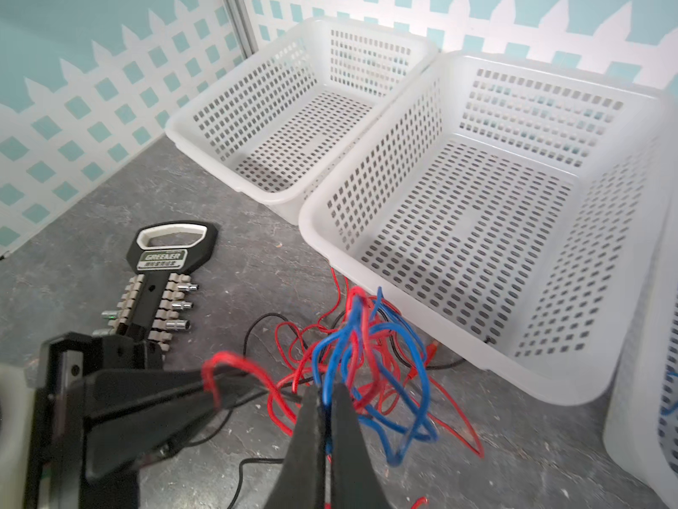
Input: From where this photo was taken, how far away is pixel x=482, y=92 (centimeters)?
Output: It's 39.6 cm away.
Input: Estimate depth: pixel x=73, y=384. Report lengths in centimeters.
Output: Depth: 14.2 cm.
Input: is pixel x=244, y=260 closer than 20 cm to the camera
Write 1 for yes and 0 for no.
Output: 0
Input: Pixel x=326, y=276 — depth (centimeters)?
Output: Pixel x=326, y=276 sits about 36.8 cm away.
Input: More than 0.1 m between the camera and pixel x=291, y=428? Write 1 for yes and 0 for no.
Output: 1
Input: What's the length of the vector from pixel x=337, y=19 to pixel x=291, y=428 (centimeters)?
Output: 58.0 cm
